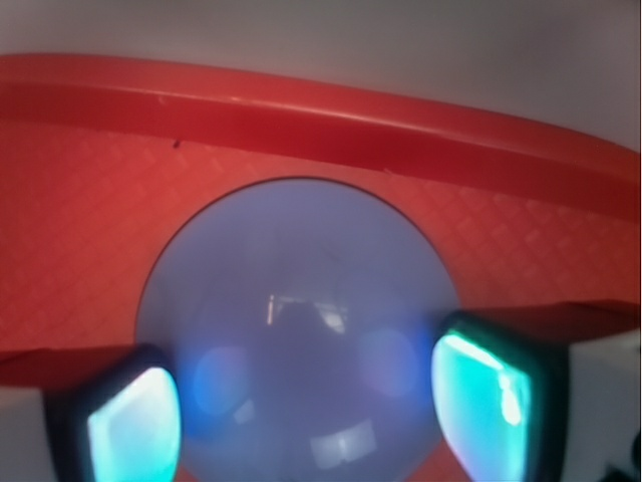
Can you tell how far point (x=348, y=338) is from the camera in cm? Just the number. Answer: 7.8
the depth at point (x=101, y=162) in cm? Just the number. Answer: 10.3
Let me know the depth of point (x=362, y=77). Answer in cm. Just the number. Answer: 9.1
